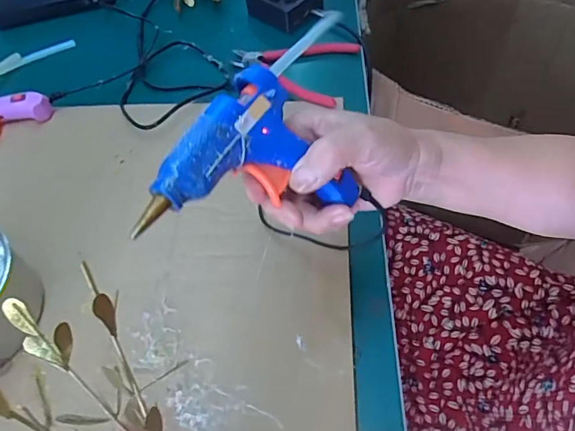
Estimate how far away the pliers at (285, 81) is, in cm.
56.8
